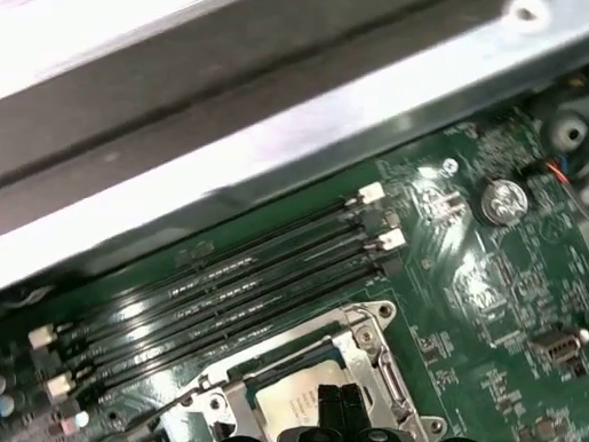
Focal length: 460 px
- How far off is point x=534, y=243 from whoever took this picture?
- Around 20.0 cm
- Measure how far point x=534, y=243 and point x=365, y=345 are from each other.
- Around 8.9 cm
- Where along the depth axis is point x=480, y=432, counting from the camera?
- Around 19.6 cm
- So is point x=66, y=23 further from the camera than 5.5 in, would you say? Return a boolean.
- True
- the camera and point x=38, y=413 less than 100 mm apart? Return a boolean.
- False
